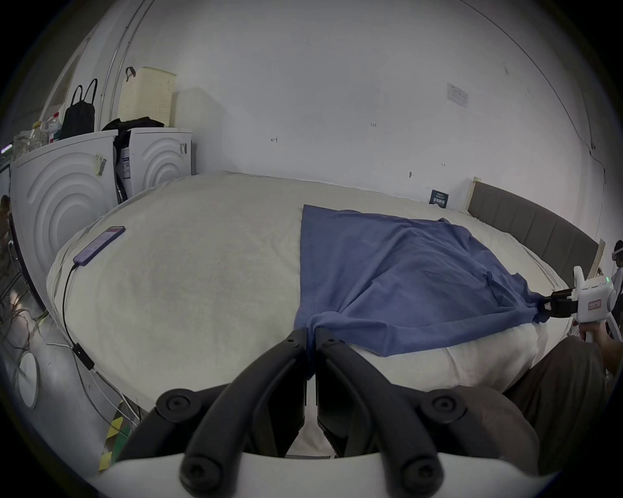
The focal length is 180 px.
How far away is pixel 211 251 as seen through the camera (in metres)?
0.290

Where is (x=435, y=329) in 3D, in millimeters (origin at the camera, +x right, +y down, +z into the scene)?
(158, 102, 186)

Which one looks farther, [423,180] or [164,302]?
[423,180]

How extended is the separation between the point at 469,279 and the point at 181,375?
48.2 centimetres

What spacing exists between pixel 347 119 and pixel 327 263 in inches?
45.35

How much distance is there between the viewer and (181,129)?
822 millimetres

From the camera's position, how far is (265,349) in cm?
16.1

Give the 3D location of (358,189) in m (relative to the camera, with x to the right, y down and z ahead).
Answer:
(0.282, -0.361, 1.049)

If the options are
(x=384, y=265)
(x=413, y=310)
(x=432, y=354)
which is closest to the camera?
(x=432, y=354)

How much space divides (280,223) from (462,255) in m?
0.464

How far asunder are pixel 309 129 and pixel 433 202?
3.555ft

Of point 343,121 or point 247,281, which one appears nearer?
point 247,281

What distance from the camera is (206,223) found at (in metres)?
0.379

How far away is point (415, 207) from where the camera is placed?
2.843 ft

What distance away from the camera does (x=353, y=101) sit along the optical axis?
94.5 centimetres

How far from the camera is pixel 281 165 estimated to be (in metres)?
1.177

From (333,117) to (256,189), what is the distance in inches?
31.00

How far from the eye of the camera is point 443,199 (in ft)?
3.973

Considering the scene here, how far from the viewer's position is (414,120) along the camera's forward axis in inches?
37.79

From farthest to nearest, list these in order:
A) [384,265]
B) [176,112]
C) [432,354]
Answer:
[176,112] > [384,265] > [432,354]

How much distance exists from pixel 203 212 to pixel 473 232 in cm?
106.4

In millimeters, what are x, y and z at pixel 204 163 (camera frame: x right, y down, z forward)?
(-825, -668, 1168)

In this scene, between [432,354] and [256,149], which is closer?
[432,354]
